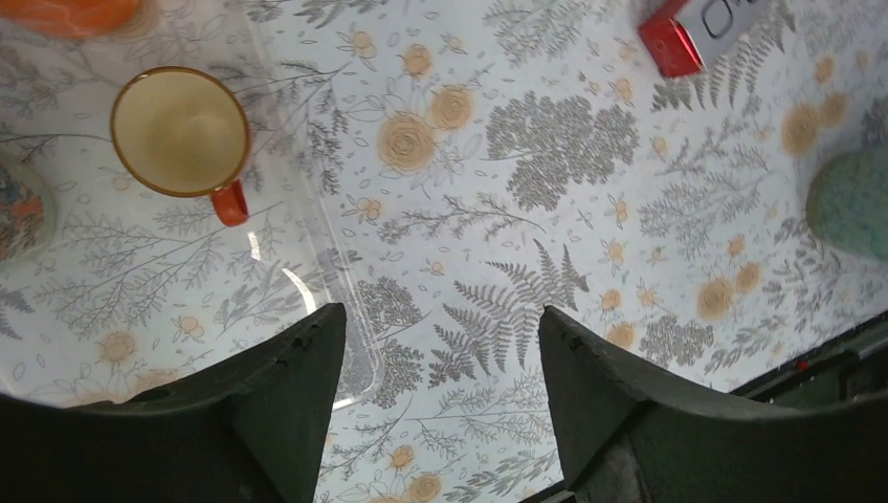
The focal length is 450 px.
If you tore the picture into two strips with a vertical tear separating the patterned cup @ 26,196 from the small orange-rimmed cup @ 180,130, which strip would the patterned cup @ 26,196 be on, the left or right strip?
Left.

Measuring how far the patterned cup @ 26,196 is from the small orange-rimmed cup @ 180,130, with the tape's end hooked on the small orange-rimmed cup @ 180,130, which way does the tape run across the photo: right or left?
Left.

